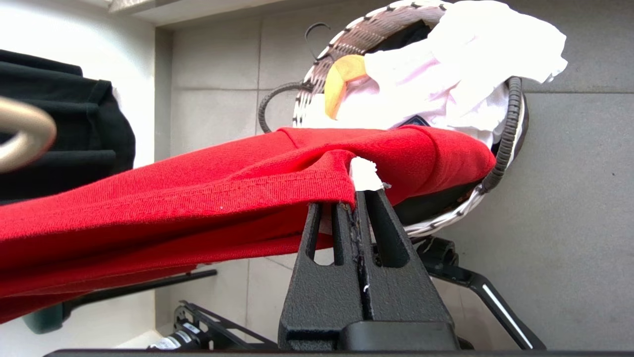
**what is distance of the surface at (334, 121) to the camera
Measure in mm. Just the number.**
555

**Does the gap between the lens and the surface at (59, 85) exceed 1000 mm? Reply YES or NO.**
NO

**What is the true 3D distance from the surface at (425, 221) to the surface at (184, 118) in mm? Just the number.**
1247

**How distant is the surface at (421, 95) from the surface at (439, 267) in mm? Just the number.**
313

**The surface at (421, 95) vs the surface at (478, 90): is the first one farther from the camera? Reply YES or NO.**
YES

